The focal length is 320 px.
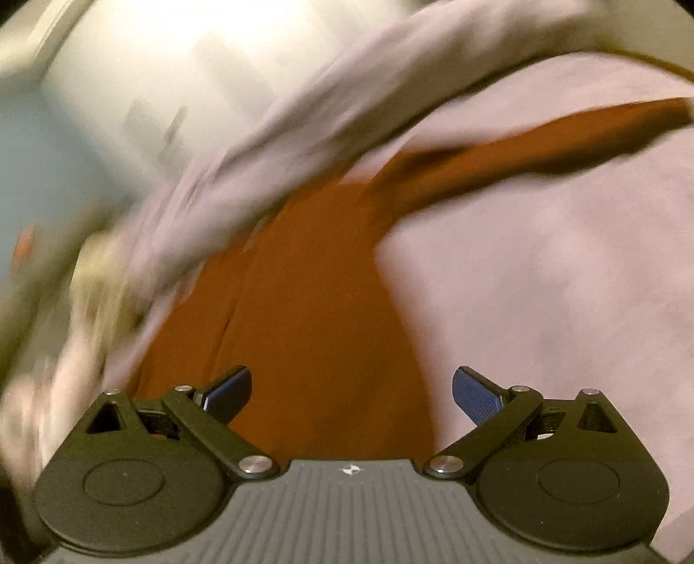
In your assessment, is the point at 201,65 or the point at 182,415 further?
the point at 201,65

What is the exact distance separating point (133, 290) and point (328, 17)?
1996 mm

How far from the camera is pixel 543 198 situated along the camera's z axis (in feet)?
0.809

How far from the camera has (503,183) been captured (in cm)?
28.7

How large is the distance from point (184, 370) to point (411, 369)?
366 mm

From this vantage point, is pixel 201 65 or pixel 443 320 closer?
pixel 443 320

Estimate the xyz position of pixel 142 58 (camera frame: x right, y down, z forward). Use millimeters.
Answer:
(-1492, -1668, 1472)

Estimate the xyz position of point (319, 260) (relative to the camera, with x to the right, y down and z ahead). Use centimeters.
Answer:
(-3.9, -3.8, 38.9)

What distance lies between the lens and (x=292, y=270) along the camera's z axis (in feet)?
1.363

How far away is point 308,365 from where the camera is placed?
0.292 metres

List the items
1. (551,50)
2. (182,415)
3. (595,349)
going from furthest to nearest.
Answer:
(551,50) → (595,349) → (182,415)

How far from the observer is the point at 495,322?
21.5 centimetres

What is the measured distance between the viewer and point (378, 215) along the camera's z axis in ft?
1.227

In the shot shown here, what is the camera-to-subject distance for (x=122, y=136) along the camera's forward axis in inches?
73.64

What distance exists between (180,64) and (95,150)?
42.31 inches

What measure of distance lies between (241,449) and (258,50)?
235.1 cm

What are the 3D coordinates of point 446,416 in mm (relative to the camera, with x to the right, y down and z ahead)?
(62, 82, 196)

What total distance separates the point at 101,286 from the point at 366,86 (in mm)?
740

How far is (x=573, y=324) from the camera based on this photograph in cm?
17.5

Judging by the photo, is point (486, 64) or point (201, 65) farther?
point (201, 65)

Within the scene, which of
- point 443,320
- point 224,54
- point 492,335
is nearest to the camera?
point 492,335

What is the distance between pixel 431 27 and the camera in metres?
0.385

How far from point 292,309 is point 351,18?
7.035 feet
